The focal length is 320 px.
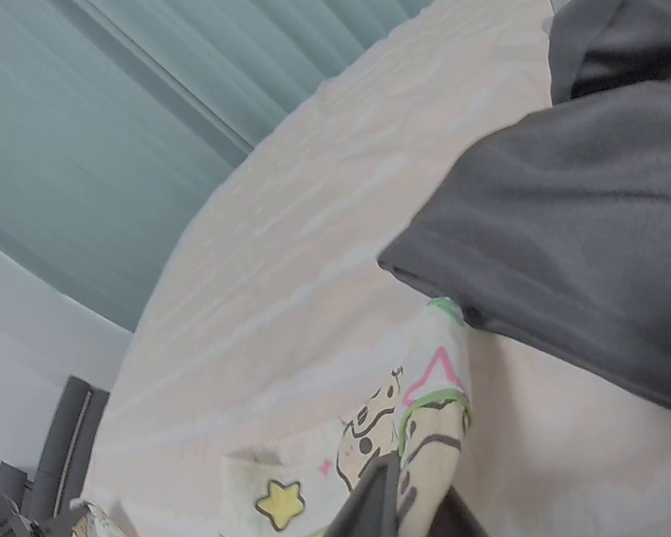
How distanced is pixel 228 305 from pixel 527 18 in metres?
0.414

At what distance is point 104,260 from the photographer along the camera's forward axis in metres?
1.695

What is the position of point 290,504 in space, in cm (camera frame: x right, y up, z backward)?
(-2.0, -8.8, -10.4)

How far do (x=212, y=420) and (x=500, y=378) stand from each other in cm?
21.6

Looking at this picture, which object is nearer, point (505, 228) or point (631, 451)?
point (631, 451)

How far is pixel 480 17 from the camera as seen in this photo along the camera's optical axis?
1.071 ft

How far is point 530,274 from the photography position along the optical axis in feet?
0.249

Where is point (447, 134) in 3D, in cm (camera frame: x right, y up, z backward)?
(7.4, 9.3, -20.1)

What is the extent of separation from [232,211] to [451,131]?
1.660 feet

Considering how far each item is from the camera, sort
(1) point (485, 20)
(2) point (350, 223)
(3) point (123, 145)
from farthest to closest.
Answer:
(3) point (123, 145)
(1) point (485, 20)
(2) point (350, 223)

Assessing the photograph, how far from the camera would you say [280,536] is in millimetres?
98

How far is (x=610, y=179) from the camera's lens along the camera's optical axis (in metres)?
0.066

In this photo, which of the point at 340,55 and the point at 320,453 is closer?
the point at 320,453

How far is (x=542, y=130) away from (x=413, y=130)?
6.73 inches

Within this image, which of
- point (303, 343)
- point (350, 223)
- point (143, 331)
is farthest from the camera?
point (143, 331)

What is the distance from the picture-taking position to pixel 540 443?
69 millimetres

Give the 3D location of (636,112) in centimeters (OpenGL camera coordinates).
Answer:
(8.7, 4.9, -6.3)

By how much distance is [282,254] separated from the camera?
0.962 ft

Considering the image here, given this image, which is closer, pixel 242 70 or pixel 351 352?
pixel 351 352

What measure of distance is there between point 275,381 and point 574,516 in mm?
166

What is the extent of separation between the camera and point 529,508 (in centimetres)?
6.0

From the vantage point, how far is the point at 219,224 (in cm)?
65.6

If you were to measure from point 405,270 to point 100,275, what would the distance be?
2217 mm
